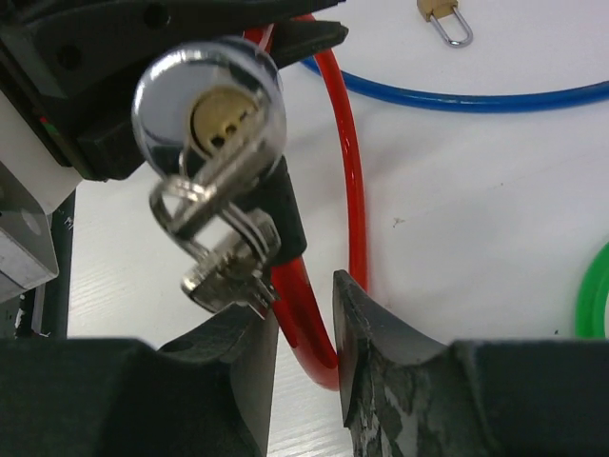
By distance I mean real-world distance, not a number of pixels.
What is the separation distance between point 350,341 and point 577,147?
0.838 feet

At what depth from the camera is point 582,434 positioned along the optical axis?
0.029 metres

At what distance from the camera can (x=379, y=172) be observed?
0.282 metres

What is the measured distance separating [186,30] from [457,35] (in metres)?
0.282

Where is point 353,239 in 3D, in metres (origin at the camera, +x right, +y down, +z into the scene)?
(0.031, 0.004, 0.253)

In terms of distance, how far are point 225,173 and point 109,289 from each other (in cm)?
25.9

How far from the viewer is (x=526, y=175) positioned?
9.94 inches

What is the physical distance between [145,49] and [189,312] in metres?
0.186

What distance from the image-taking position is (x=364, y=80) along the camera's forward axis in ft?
1.043

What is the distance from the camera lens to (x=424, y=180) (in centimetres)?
27.0

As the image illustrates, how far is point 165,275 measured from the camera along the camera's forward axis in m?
0.288

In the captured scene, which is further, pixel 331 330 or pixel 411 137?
pixel 411 137

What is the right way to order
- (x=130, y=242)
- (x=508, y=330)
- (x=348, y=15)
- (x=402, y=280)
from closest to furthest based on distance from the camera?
1. (x=508, y=330)
2. (x=402, y=280)
3. (x=130, y=242)
4. (x=348, y=15)

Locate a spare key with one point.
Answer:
[225,276]

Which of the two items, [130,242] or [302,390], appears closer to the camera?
[302,390]

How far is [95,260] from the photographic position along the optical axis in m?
0.313

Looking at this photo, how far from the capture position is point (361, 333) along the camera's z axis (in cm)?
8.3

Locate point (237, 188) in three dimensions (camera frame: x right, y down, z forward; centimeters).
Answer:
(-1.6, -1.0, 8.6)
